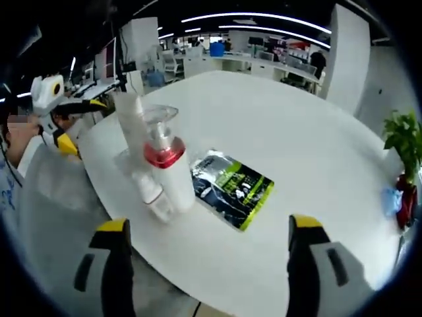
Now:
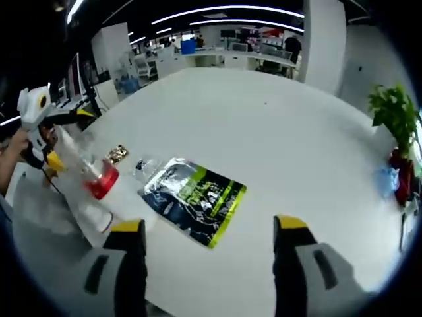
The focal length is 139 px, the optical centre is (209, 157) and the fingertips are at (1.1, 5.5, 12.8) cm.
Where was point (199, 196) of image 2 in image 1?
[234, 185]
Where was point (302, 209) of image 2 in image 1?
[318, 211]
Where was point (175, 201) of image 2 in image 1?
[212, 186]
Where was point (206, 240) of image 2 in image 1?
[238, 223]
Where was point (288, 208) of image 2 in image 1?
[307, 208]
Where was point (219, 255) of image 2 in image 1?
[248, 238]
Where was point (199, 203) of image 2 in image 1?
[234, 191]
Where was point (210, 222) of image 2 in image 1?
[242, 209]
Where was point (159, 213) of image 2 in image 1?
[197, 196]
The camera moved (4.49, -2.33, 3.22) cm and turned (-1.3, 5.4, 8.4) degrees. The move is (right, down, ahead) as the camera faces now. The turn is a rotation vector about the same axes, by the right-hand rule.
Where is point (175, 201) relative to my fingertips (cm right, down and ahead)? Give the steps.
Same point in image 1: (212, 186)
Lens distortion: too large to triangulate
Depth by eye ~ 21.2 cm
Right of the camera ~ -5.5 cm
Down from the camera ~ 7.0 cm
Offset = (right, down, depth) - fingertips = (-5.5, 7.0, 21.2) - (1.1, 5.5, 12.8) = (-6.6, 1.5, 8.4) cm
Is that point where the fingertips would close? no
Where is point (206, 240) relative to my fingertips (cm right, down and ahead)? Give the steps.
Same point in image 1: (238, 223)
Lens distortion: too large to triangulate
Depth by eye ~ 16.9 cm
Right of the camera ~ -0.5 cm
Down from the camera ~ 11.5 cm
Offset = (right, down, depth) - fingertips = (-0.5, 11.5, 16.9) - (1.1, 5.5, 12.8) = (-1.6, 6.0, 4.1) cm
Is that point where the fingertips would close? no
